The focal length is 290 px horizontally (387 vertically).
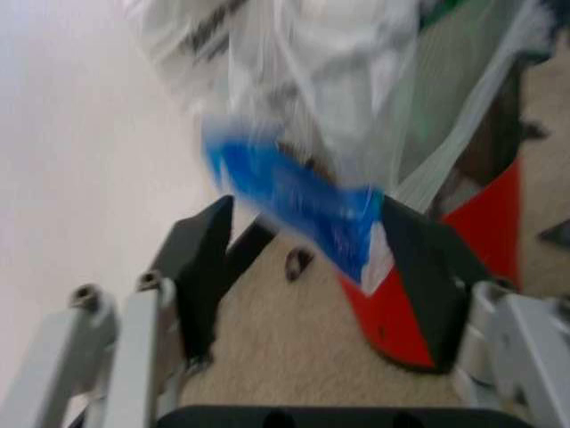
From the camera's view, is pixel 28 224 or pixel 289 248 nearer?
pixel 28 224

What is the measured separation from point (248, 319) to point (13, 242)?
1.109ft

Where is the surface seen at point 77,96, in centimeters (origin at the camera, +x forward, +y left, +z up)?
(38.9, 28.2, 12.2)

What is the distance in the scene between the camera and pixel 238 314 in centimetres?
50.7

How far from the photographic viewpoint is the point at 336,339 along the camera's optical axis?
39.0 centimetres

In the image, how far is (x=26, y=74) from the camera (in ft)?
1.188

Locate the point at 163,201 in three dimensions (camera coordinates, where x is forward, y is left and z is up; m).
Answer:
(0.467, 0.195, 0.017)

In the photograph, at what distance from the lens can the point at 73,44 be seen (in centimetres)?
37.8

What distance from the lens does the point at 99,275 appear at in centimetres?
43.6

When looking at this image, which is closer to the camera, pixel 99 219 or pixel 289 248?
pixel 99 219

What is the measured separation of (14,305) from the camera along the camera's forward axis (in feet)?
1.308

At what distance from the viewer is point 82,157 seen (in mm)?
403

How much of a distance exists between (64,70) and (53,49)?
0.021 metres

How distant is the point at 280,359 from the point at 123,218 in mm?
287

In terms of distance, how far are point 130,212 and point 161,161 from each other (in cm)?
7.5

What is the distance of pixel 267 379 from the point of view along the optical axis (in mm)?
404

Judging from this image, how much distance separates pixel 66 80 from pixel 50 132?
5.6 cm

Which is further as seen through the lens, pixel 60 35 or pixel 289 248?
pixel 289 248

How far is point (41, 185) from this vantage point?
15.22 inches

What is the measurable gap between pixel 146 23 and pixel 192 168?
169 millimetres

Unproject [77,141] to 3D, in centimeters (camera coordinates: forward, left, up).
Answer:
(39.8, 28.6, 7.8)
